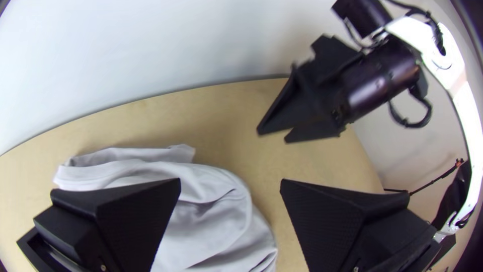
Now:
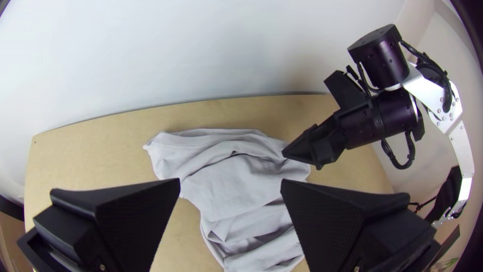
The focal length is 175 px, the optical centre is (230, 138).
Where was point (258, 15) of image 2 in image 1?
out of view
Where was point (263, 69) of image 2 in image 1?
[205, 50]
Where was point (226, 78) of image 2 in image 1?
[151, 70]
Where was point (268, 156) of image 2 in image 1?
[193, 191]
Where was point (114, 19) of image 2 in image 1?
out of view
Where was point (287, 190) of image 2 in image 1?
on the gripper
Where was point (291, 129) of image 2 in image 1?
[246, 131]
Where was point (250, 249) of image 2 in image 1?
out of view
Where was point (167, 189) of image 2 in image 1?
on the gripper
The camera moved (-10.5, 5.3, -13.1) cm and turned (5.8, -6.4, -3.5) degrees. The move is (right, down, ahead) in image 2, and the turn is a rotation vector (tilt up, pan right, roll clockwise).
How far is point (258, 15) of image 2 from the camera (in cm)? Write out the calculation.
In image 1: out of view, so can't triangulate
Estimated depth ≈ 32.7 cm
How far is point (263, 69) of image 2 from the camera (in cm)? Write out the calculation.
In image 1: (205, 50)
Lens distortion: too large to triangulate
Estimated depth ≈ 49.0 cm
